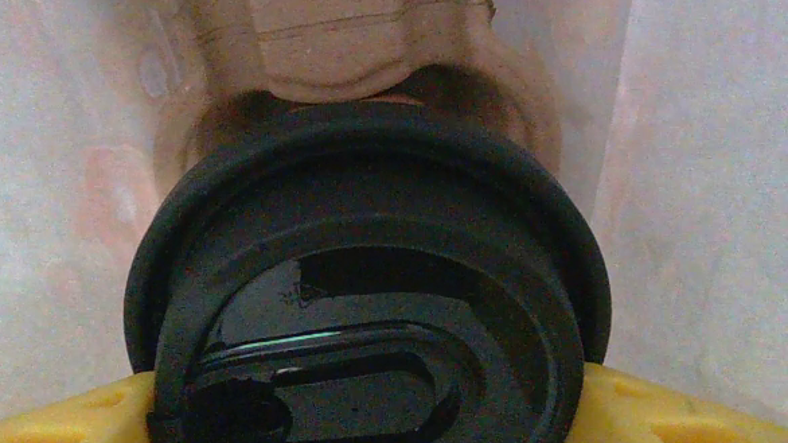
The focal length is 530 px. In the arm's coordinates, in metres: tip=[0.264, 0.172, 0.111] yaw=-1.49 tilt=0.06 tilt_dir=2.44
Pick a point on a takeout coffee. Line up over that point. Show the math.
Takeout coffee: at (365, 333)
Where the gripper would land: (365, 396)
Offset right in the picture ≈ 0.001 m
Offset up in the picture ≈ 0.020 m
Picture right, in the arm's axes = (cos(yaw), sin(yaw)) = (cos(-1.49), sin(-1.49)) = (0.081, -0.997)
Picture up, in the arm's axes = (-sin(yaw), cos(yaw)) = (0.997, 0.081)
Move = offset right * picture right + offset up * picture up = 0.001 * (0.081, -0.997) + 0.020 * (0.997, 0.081) = (0.020, 0.001) m
Target = tip + move = (0.264, 0.172) + (0.020, 0.001) = (0.284, 0.173) m
Distance to move = sqrt(0.020^2 + 0.001^2) = 0.02002 m
Lined up before moving (within 0.02 m)? 0.02002 >= 0.02, so no
